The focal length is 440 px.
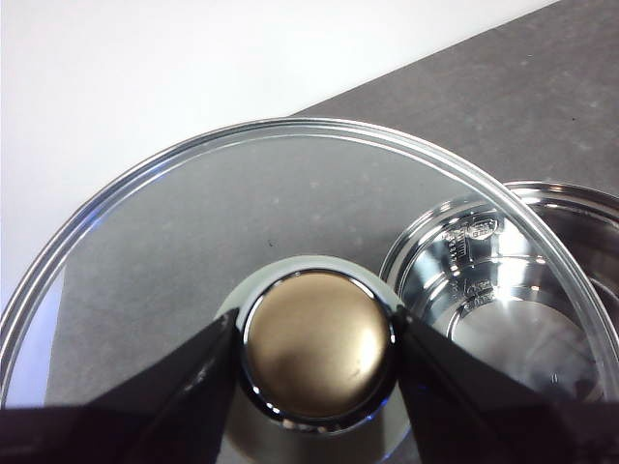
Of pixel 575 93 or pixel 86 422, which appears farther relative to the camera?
pixel 575 93

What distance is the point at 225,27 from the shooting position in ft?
2.265

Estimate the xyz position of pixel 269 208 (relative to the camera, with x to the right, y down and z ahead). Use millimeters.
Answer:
(-75, -38, 689)

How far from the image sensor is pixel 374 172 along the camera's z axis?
670mm

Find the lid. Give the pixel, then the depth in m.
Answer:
(194, 222), 0.719 m

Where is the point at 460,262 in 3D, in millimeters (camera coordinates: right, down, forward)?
(141, 29, 430)

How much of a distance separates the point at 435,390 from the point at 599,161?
1.963 feet

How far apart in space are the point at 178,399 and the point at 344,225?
1.787 ft

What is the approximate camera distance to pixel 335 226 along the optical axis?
0.625m

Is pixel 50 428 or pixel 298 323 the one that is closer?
pixel 50 428

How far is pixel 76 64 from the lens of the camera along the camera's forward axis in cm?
65.7

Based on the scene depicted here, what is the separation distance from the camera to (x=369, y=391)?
10.5 centimetres

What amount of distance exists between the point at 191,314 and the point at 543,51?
708 mm

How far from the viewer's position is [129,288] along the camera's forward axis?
664 mm

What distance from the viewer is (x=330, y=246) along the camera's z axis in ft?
1.985

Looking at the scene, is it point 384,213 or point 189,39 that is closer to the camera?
point 384,213

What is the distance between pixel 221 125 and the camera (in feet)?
2.658

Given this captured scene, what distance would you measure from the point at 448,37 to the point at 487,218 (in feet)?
1.791
